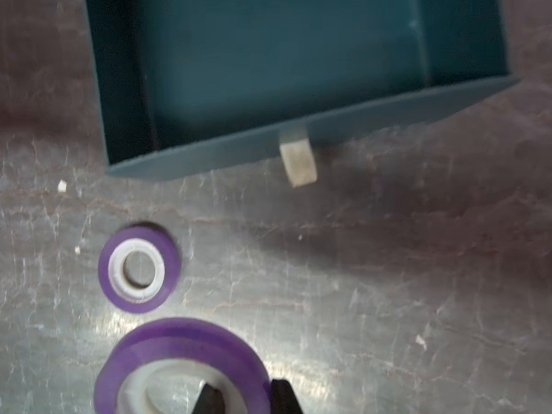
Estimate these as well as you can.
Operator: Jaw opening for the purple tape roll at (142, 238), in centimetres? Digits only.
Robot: 5.6
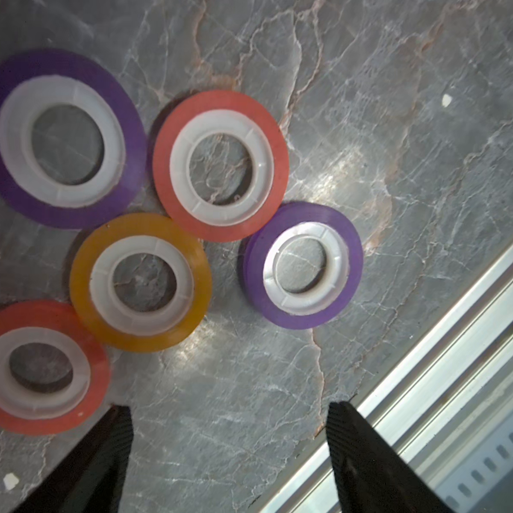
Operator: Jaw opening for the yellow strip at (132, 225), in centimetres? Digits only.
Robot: 5.6
